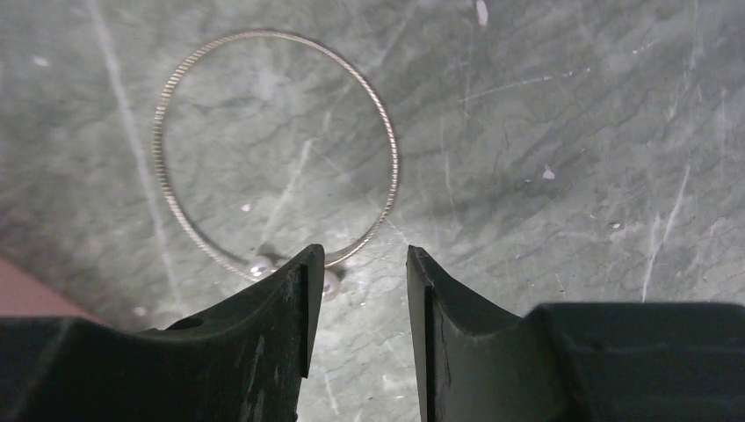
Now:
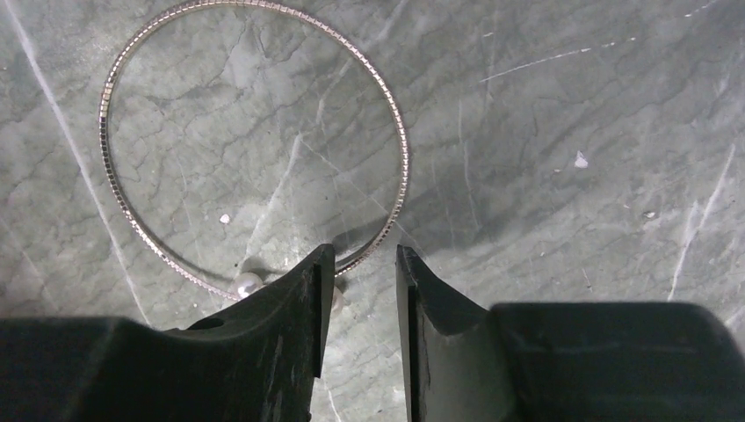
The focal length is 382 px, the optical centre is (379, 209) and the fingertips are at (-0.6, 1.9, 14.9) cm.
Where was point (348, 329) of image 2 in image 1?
[344, 315]
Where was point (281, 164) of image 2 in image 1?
[293, 164]
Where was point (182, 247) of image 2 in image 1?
[211, 230]
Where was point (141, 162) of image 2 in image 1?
[185, 156]
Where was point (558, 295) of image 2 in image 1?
[533, 297]
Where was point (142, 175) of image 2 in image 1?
[185, 167]
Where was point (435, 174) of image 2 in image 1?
[421, 179]
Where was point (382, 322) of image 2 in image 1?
[374, 310]
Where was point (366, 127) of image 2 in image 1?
[364, 136]
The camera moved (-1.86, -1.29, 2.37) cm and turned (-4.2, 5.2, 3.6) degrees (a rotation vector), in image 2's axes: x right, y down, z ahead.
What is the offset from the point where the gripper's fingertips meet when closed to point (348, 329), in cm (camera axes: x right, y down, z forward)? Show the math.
In image 1: (344, 315)
Lens distortion: small
Corrected for the turn = (344, 315) rotated by (4.2, -5.2, -3.6) degrees = (315, 289)
Parallax in y = 289 - 329 = -40 px
Pixels from centre = 289 - 209 = 80 px
Depth = (focal length × move down - pixels from centre × move ahead) / parallax = (382 × (-1.29) - 80 × 2.37) / (-40) = (-492.78 - 189.6) / (-40) = -682.38 / (-40) = 17.1 cm
Right of the camera = (x - centre x) × depth / focal length = (348 - 379) × 17.1 / 382 = -1.4 cm
Down from the camera = (y - centre y) × depth / focal length = (329 - 209) × 17.1 / 382 = 5.4 cm
From the fingertips = (right, down, depth) - fingertips = (-1.4, 5.4, 17.1) - (-0.6, 1.9, 14.9) = (-0.8, 3.5, 2.2) cm
Would the fingertips close on that exact spot? no
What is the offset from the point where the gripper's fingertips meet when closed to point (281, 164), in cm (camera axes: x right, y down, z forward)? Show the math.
In image 1: (293, 164)
Lens distortion: small
Corrected for the turn = (293, 164) rotated by (4.2, -5.2, -3.6) degrees = (251, 141)
Parallax in x = 251 - 281 = -30 px
Pixels from centre = 251 - 379 = -128 px
Depth = (focal length × move right - pixels from centre × move ahead) / parallax = (382 × (-1.86) - (-128) × 2.37) / (-30) = (-710.52 - (-303.36)) / (-30) = -407.16 / (-30) = 13.6 cm
Right of the camera = (x - centre x) × depth / focal length = (281 - 379) × 13.6 / 382 = -3.5 cm
Down from the camera = (y - centre y) × depth / focal length = (164 - 209) × 13.6 / 382 = -1.6 cm
From the fingertips = (right, down, depth) - fingertips = (-3.5, -1.6, 13.6) - (-0.6, 1.9, 14.9) = (-2.9, -3.5, -1.3) cm
Would the fingertips close on that exact spot? no
